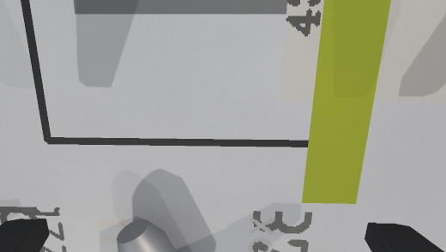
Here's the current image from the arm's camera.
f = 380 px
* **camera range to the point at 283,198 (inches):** 4.9
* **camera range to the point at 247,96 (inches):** 4.4
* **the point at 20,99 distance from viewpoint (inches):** 4.3
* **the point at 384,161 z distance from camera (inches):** 4.7
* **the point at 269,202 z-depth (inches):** 4.9
